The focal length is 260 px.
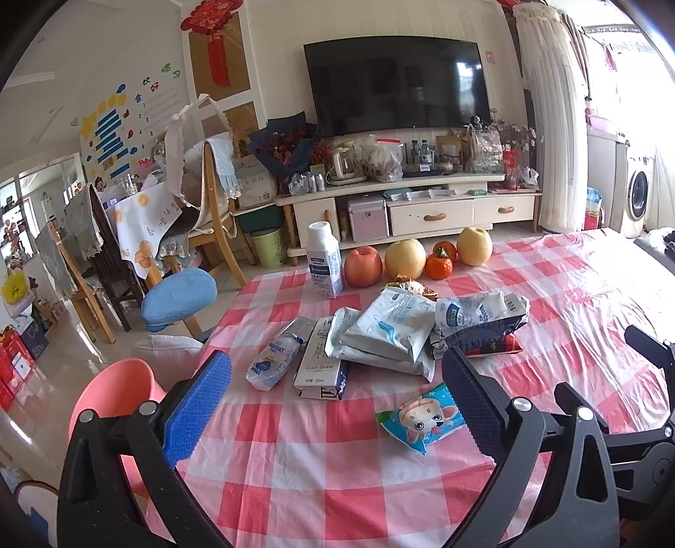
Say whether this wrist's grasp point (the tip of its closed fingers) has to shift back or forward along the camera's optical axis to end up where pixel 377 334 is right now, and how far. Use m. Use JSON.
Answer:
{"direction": "forward", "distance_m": 0.164}

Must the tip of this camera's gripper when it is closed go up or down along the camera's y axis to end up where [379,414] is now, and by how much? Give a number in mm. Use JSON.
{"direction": "down", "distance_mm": 110}

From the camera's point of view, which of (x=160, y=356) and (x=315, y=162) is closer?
(x=160, y=356)

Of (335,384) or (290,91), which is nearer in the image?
(335,384)

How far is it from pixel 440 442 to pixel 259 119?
1.841 metres

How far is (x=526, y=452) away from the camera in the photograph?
4.1cm

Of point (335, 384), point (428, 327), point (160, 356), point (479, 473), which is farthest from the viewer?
point (160, 356)

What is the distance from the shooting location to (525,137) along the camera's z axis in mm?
1255

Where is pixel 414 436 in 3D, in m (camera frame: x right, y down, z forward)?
(0.070, 0.146, 0.202)

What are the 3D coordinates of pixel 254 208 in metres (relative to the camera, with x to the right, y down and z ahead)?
(-0.526, -0.436, 1.508)

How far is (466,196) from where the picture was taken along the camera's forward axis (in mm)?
1423

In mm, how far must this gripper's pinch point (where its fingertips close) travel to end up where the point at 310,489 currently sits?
183

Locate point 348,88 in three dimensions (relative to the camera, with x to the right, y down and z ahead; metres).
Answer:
(0.057, -1.200, 1.314)

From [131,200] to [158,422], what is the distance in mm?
1422

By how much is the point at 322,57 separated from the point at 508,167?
1390mm

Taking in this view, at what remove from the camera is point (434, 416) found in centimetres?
21.7

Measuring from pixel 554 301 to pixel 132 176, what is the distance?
1706mm

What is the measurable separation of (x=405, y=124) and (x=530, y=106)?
1.072m

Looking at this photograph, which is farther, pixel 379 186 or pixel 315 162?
pixel 315 162

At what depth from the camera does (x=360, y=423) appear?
0.255 meters

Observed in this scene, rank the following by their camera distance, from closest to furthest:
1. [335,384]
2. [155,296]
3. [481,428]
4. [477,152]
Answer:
[481,428] → [335,384] → [155,296] → [477,152]

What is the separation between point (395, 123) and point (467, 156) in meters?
0.518

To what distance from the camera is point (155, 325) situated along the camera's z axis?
1.983ft

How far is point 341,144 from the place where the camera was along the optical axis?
4.972ft

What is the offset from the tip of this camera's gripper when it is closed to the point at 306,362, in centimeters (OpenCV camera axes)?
(-4.0, 6.9, 17.9)

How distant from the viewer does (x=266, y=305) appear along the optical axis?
1.616 ft

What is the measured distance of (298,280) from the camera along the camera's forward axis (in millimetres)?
562
